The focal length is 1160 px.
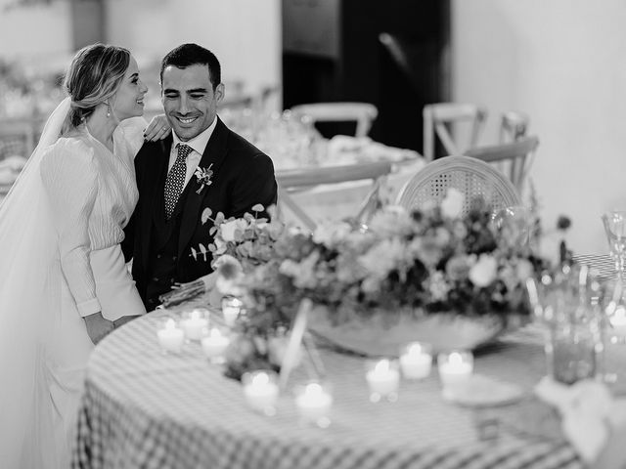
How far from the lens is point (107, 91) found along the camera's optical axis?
288 cm

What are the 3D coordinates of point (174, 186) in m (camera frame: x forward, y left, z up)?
(2.95, 0.35, 0.12)

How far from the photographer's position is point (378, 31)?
7.22 meters

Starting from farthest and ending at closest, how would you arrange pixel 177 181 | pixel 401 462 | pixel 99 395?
pixel 177 181 > pixel 99 395 > pixel 401 462

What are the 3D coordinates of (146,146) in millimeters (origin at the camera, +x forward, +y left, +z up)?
(3062, 439, 233)

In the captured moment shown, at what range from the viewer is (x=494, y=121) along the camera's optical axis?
734 cm

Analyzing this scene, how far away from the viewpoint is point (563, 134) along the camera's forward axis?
22.2ft

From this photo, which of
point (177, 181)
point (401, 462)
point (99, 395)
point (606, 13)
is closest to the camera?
point (401, 462)

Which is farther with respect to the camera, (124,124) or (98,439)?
(124,124)

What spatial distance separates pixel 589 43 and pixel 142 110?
4.17 metres

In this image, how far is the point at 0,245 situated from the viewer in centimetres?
290

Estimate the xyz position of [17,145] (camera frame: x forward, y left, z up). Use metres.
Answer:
(5.85, 1.49, 0.45)

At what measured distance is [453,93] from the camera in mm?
7621

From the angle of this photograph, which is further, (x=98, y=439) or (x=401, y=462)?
(x=98, y=439)

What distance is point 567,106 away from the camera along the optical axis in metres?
6.74

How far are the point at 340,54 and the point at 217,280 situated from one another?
5.06 metres

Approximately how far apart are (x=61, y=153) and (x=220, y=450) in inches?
50.4

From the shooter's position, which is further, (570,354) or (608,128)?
(608,128)

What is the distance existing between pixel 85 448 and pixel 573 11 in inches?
205

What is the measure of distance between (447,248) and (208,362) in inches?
19.0

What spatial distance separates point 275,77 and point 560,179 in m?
2.61

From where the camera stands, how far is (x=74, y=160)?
2801 mm

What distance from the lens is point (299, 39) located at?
7.29 meters
